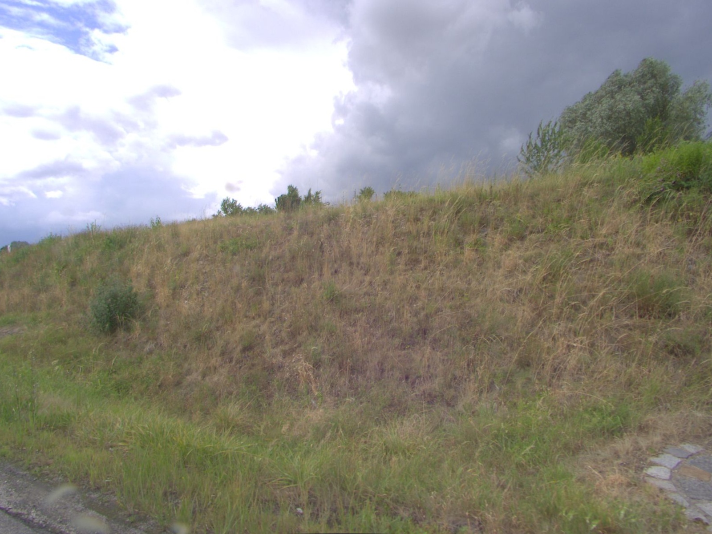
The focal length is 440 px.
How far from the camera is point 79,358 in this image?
8.16 meters

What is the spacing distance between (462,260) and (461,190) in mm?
2941

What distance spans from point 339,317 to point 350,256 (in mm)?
1883

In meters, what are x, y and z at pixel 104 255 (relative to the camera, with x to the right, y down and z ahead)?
(-8.62, -0.39, 14.63)

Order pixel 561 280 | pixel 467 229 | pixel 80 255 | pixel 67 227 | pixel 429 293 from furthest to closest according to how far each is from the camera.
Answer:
pixel 67 227
pixel 80 255
pixel 467 229
pixel 429 293
pixel 561 280

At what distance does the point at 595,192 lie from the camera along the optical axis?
8.15m

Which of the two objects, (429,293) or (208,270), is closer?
(429,293)

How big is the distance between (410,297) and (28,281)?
15093 mm

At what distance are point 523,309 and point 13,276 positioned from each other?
66.3ft

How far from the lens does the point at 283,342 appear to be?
24.4 feet

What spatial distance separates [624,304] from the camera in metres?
5.95

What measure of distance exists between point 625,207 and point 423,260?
11.3 feet

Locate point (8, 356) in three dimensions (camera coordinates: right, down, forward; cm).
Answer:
(-706, 175, 858)

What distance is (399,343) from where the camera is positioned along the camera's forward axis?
6.41 meters

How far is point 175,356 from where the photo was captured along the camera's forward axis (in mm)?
7924

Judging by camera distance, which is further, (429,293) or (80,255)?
(80,255)

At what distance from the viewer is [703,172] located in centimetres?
738

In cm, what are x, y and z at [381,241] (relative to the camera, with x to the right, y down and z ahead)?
(51, -50, 905)

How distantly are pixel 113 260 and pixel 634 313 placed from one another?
1426 cm

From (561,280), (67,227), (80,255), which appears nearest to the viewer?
(561,280)

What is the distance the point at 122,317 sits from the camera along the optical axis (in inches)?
381

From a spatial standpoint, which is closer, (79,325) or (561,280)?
(561,280)

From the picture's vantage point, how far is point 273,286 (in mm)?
8998
